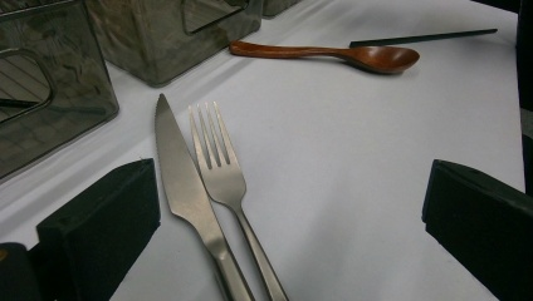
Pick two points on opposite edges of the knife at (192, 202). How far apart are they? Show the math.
Physical span: about 1.9 cm
Edge pixels: (172, 211), (206, 197)
Span in pixels = sqrt((206 - 172)^2 + (211 - 197)^2) = 37 px
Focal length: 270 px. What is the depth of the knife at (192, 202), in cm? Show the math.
Distance from the camera = focal length * physical span / span in pixels = 270 * 1.9 / 37 = 13.9 cm
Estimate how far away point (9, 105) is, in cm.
18.3
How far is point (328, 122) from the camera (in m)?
0.21
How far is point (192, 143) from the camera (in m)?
0.18
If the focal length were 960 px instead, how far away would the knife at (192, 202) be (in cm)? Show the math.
Distance from the camera = focal length * physical span / span in pixels = 960 * 1.9 / 37 = 49.3 cm
